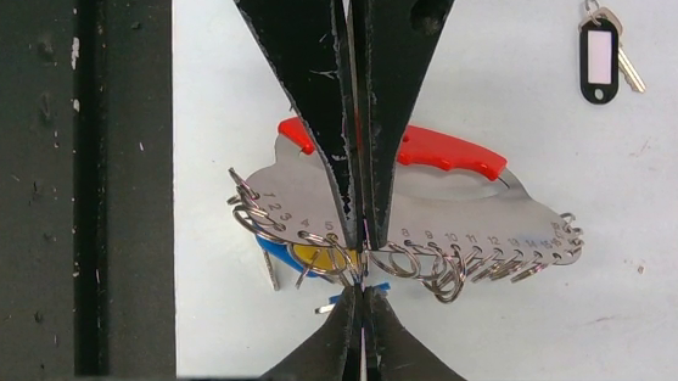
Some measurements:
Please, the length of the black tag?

It's about 4.8 cm long.

